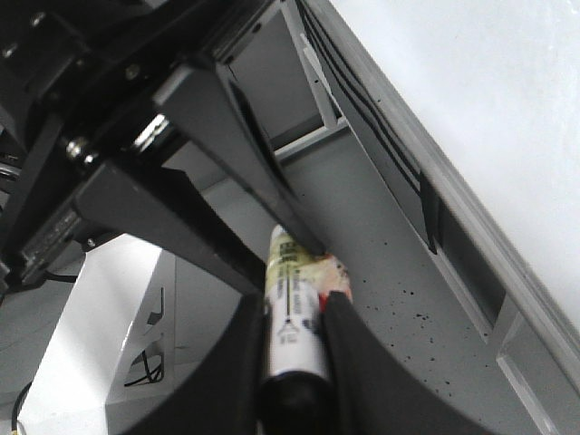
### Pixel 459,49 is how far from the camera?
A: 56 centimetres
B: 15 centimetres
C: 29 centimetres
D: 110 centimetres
C

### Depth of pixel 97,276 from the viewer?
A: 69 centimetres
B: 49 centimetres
B

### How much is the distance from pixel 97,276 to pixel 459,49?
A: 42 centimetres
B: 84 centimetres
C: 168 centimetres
A

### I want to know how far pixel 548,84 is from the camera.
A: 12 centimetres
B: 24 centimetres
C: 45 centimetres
B

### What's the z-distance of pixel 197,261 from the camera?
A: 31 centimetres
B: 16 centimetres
B

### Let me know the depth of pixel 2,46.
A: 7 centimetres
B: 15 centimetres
B

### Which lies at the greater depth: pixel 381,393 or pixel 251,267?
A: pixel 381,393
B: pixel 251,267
B

